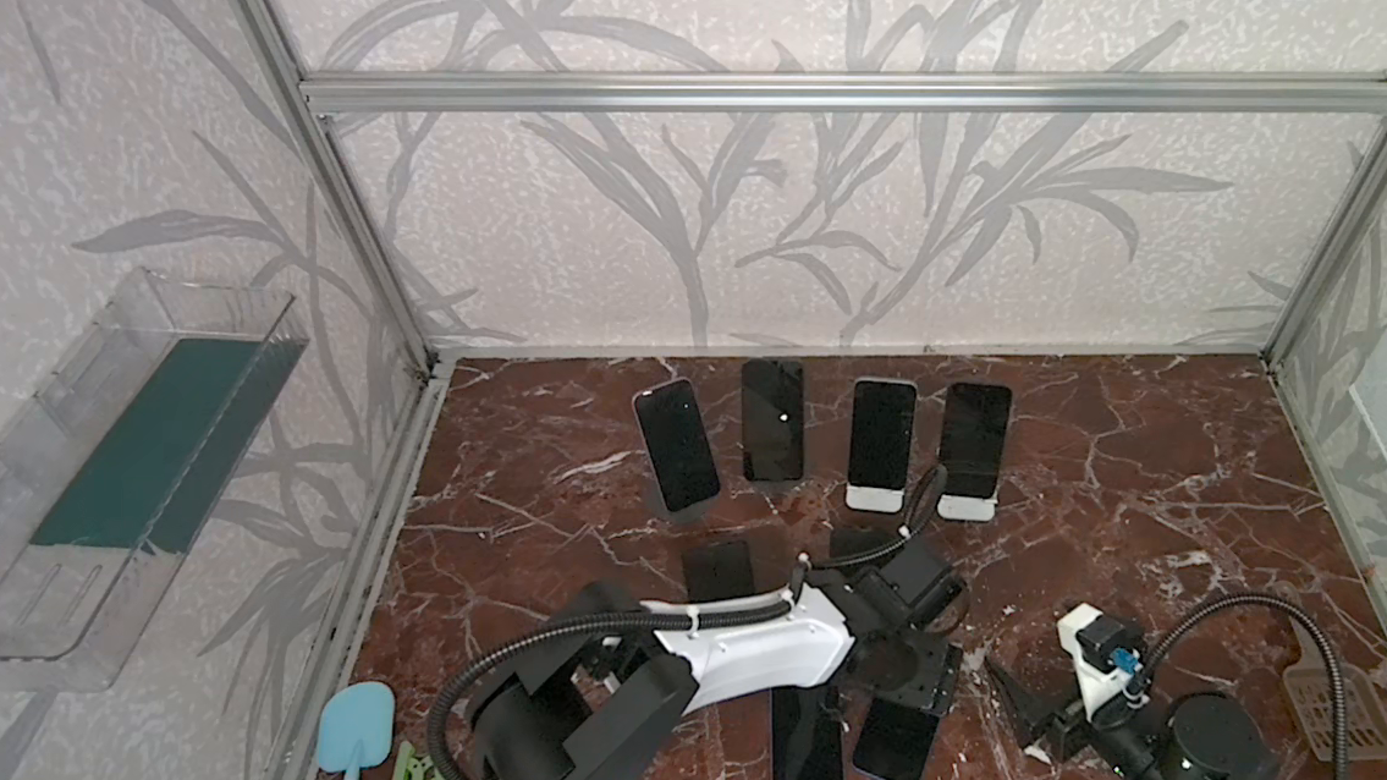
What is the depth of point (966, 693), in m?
0.934
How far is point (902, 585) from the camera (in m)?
0.743
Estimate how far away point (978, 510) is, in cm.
107.5
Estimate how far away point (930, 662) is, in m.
0.837
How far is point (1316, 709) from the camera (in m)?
0.924
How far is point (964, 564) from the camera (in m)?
1.038
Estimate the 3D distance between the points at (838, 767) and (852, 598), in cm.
25.9
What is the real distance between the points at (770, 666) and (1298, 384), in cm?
99.9
